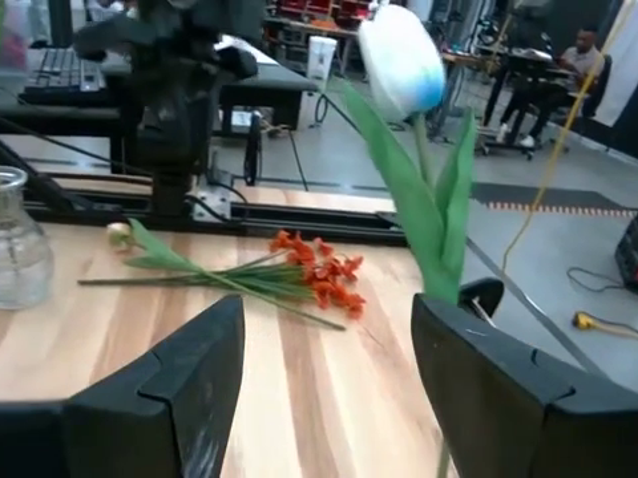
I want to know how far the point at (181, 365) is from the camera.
65 mm.
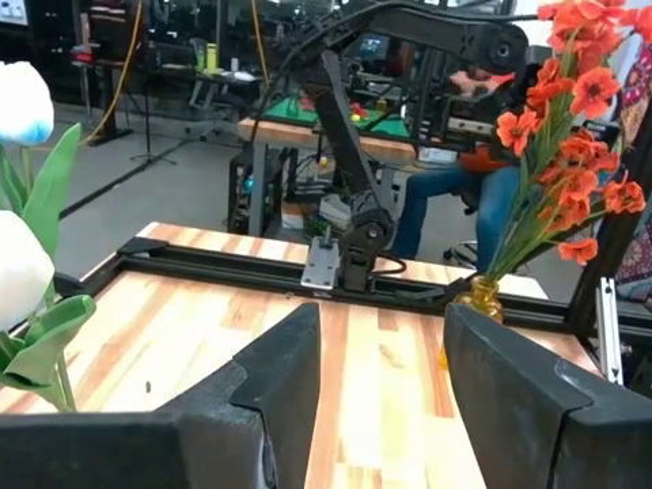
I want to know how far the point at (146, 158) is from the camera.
4014 mm.
